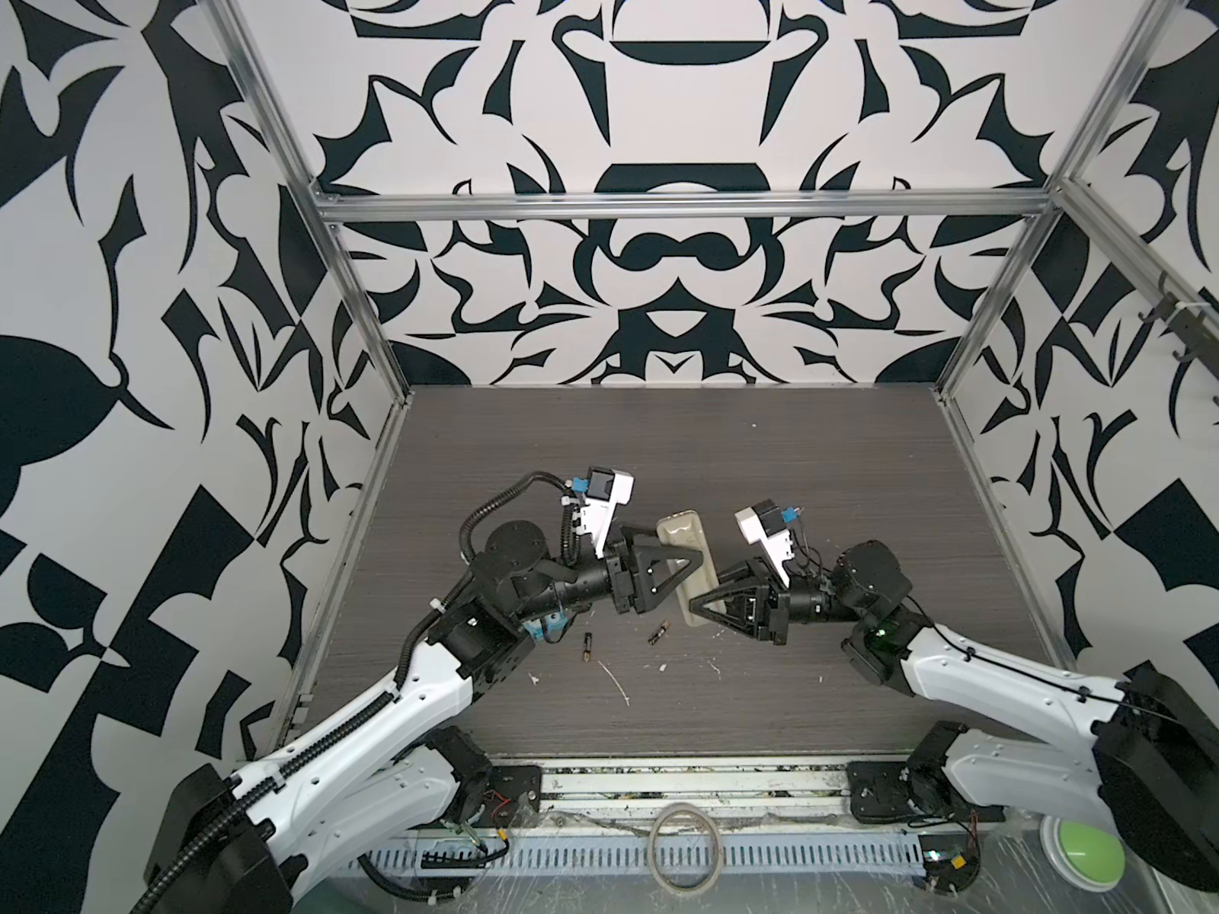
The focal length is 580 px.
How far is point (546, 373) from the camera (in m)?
1.244
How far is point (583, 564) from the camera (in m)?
0.604
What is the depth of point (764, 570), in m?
0.657
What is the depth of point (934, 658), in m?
0.572
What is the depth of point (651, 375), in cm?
126.1
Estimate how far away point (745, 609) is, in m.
0.639
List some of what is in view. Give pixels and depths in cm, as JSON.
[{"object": "coiled beige cable", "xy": [685, 805], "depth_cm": 76.8}]
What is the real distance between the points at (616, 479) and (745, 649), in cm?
43.1
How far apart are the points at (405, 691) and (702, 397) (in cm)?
89.7
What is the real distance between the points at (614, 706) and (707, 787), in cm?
16.4
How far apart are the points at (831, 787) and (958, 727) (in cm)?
19.7
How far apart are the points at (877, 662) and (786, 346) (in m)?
0.738
